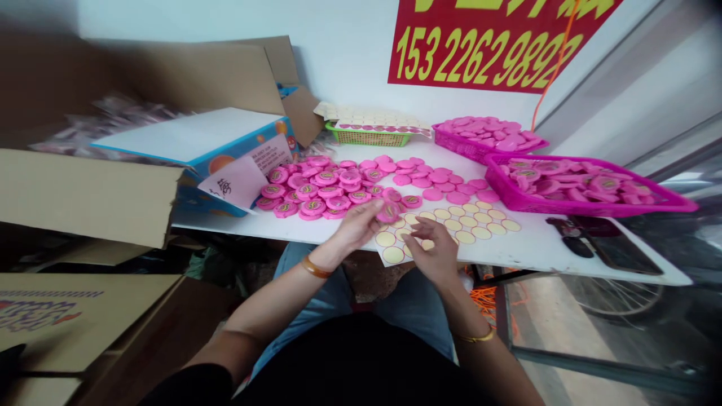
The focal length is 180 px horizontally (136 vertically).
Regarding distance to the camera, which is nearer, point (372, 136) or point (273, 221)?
point (273, 221)

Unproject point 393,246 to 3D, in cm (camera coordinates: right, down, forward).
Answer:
(5.5, 11.8, 34.8)

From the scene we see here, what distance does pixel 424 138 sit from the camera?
0.75 m

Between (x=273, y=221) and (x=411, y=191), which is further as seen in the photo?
(x=411, y=191)

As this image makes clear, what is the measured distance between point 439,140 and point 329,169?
1.580 ft

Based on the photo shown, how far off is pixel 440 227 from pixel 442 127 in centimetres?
54.8

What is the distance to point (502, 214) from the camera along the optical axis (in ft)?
1.41

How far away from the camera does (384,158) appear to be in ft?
1.84

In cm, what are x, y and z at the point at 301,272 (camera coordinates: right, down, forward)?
(-7.6, 11.2, 21.1)

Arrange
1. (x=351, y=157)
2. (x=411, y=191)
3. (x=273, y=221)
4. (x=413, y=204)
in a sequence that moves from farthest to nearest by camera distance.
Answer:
(x=351, y=157) → (x=411, y=191) → (x=413, y=204) → (x=273, y=221)

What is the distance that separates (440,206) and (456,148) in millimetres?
373

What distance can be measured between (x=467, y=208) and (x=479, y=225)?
65mm

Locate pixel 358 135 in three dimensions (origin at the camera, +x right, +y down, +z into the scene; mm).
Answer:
(-24, -313, 634)

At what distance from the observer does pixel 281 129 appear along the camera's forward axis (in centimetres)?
43.5

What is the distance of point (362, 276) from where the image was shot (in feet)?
3.14

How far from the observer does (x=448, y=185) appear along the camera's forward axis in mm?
494

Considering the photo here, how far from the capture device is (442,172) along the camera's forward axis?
1.758 feet

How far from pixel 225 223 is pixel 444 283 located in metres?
0.44

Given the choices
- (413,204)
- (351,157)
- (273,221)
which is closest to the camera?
(273,221)

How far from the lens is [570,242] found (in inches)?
14.39

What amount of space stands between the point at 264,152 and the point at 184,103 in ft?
1.03

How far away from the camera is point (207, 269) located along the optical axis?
0.82 m

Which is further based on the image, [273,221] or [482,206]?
[482,206]
